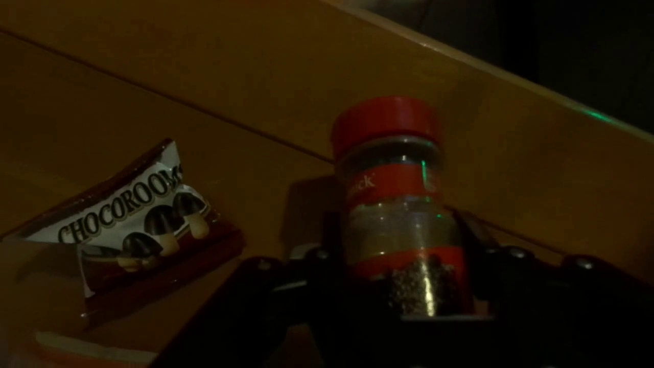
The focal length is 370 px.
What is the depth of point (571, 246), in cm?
23.6
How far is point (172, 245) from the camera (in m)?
0.208
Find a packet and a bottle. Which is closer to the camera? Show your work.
Packet: pixel (150, 236), depth ≈ 20.1 cm
Bottle: pixel (400, 233), depth ≈ 13.5 cm
Comparison: 13.5 < 20.1
Answer: bottle
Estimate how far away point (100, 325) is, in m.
0.242
